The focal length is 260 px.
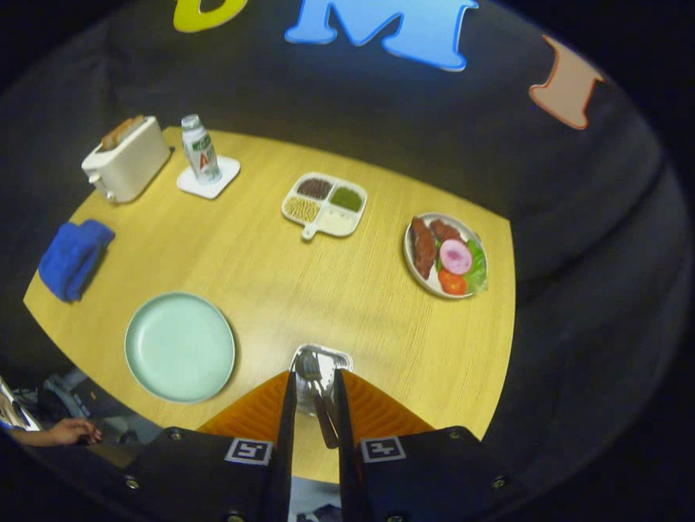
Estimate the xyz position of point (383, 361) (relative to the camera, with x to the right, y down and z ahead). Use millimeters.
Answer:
(63, 186, 391)

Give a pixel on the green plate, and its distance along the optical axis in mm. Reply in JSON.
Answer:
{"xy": [180, 347], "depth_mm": 335}

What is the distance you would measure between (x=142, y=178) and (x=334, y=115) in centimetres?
50.1

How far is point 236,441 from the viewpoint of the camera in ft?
0.196

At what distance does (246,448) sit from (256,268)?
1.331 ft

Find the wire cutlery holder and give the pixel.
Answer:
[323, 354]

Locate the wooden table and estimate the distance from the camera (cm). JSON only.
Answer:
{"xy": [280, 272], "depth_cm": 44.3}

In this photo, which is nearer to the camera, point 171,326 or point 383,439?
point 383,439

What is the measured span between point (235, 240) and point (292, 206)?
0.139m

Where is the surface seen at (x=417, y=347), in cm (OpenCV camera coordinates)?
(12.4, 16.7, 41.3)

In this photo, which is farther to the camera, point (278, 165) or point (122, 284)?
point (278, 165)

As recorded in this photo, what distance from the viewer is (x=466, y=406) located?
36.5 centimetres

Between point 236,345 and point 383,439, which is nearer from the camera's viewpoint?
point 383,439

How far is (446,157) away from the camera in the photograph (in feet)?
1.692

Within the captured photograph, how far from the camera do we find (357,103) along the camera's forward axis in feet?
1.505

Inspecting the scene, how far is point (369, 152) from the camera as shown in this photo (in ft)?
1.918

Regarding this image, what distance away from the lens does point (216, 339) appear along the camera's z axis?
35.4 centimetres

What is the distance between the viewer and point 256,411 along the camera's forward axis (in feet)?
0.293

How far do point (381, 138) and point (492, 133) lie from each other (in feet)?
0.833

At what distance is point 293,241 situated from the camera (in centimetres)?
47.9
